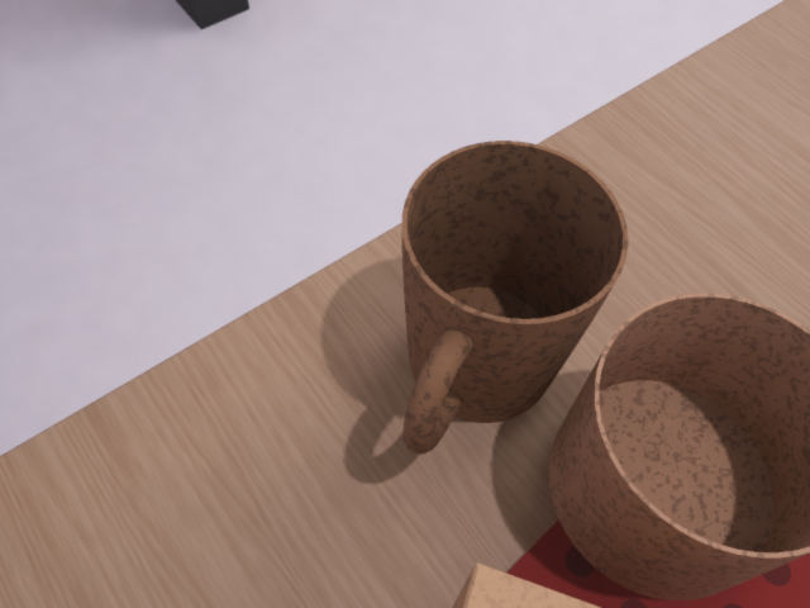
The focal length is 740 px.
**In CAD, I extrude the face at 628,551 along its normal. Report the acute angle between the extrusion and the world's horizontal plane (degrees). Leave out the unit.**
0

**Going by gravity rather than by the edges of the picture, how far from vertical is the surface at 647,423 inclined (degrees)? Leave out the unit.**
90

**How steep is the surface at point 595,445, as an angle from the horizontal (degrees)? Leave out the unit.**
90

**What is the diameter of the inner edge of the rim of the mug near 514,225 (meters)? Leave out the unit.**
0.07

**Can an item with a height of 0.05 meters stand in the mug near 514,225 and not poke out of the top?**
yes

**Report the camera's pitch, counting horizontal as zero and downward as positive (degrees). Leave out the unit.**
59

